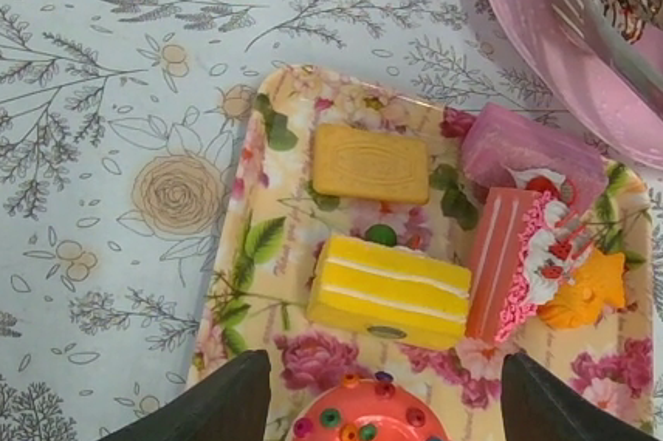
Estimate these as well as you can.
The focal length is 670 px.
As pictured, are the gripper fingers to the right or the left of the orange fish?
left

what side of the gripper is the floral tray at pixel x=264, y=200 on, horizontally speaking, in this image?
left

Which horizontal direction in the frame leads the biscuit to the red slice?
right

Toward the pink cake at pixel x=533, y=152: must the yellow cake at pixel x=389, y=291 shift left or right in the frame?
right

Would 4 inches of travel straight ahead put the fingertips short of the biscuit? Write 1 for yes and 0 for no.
1

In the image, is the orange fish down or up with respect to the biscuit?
down

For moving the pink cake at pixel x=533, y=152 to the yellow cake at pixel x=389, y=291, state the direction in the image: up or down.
down

